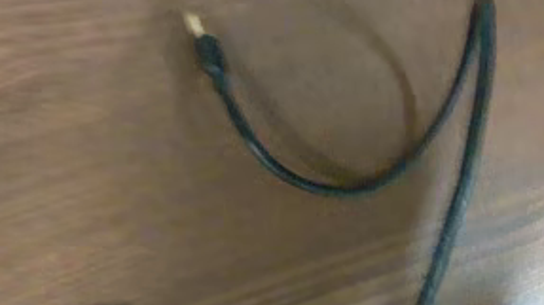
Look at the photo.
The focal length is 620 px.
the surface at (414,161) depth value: 34.6 cm
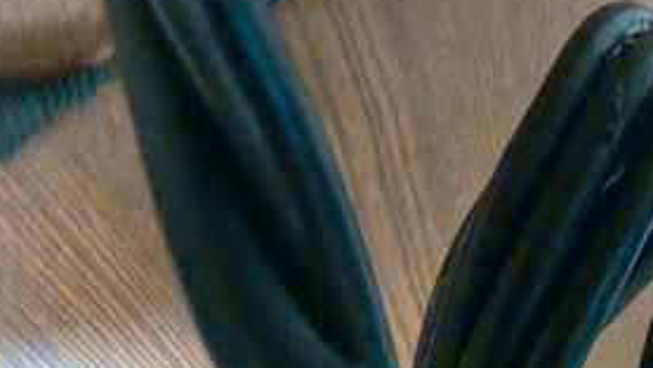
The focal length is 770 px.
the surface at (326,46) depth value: 23.1 cm
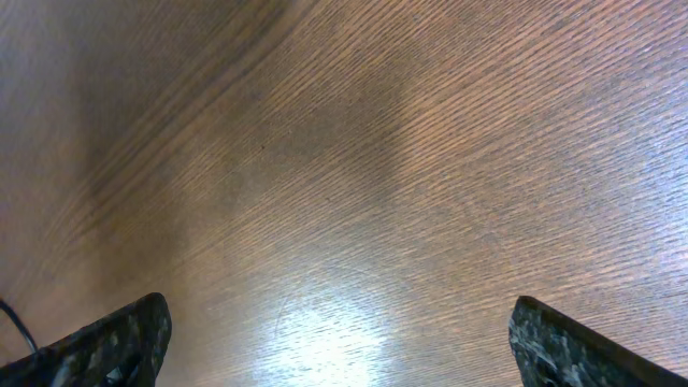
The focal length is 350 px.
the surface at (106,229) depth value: 31.1 cm
